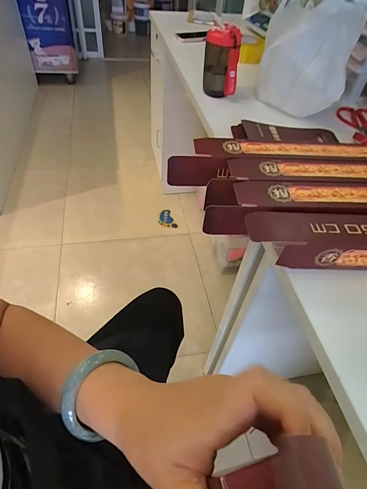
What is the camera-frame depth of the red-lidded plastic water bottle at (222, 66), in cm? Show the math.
Edges: (225, 24), (220, 97)
True size across the view ~ 19.0 cm
Size in pixels = sqrt((225 - 220)**2 + (97 - 24)**2) = 73 px
Focal length ~ 310 px
Depth = focal length * true size / size in pixels = 310 * 19.0 / 73 = 80.7 cm
